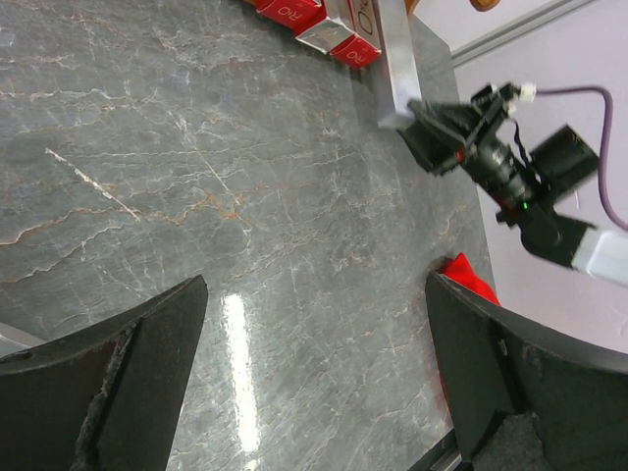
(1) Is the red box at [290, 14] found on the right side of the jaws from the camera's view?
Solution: No
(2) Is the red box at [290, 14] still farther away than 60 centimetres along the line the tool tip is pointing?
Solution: No
